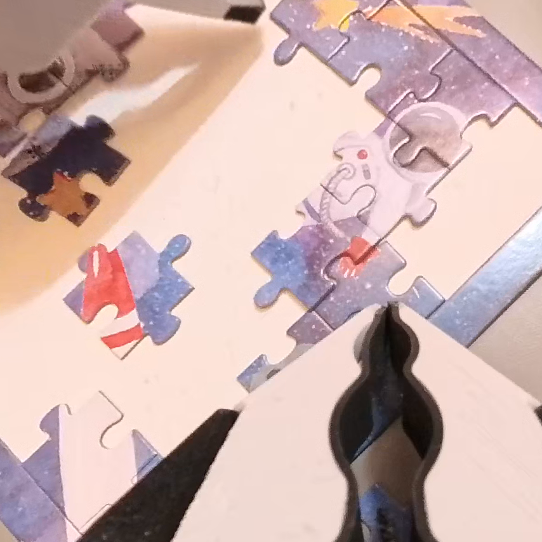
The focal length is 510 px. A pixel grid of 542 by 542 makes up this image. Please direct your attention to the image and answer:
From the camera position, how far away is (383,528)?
0.436ft

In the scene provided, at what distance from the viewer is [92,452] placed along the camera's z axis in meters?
0.163

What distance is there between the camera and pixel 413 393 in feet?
0.316

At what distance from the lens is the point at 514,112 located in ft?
0.528

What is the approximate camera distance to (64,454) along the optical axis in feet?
0.543

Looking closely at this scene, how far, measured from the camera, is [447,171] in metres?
0.161
